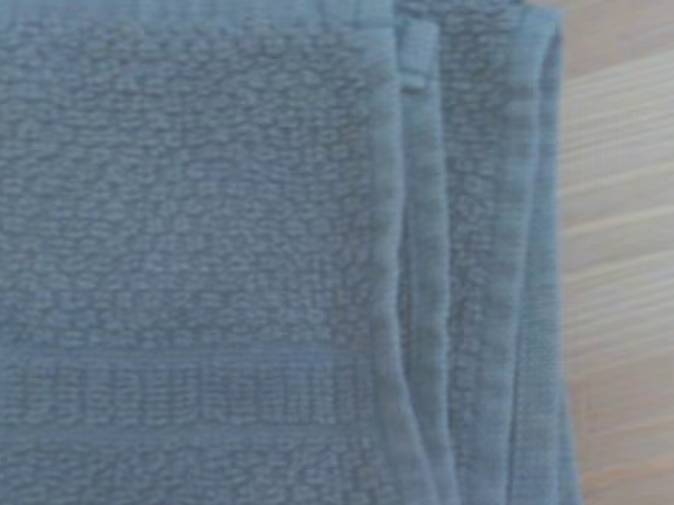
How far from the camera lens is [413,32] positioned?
179 millimetres

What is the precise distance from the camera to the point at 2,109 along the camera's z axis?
18.2 cm

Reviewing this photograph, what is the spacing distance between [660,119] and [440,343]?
6.7cm

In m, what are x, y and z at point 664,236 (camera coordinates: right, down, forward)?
(0.067, -0.003, 0.179)

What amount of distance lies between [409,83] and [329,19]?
0.068 ft

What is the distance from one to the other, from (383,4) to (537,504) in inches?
4.08

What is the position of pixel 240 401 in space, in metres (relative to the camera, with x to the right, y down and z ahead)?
(-0.019, 0.029, 0.171)

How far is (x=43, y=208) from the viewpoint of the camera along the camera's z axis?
18.0cm

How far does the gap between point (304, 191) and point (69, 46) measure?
0.187 ft

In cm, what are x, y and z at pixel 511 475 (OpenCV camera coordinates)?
(3.4, 4.4, 17.1)

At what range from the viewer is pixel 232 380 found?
172 mm

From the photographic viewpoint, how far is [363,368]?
6.68 inches

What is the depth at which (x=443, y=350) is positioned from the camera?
0.561ft

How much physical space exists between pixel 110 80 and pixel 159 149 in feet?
0.06

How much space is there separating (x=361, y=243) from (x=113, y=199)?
0.167 ft

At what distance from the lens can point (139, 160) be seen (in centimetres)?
17.9

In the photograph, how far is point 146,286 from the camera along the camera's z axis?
6.92 inches

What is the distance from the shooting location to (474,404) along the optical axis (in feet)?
0.56
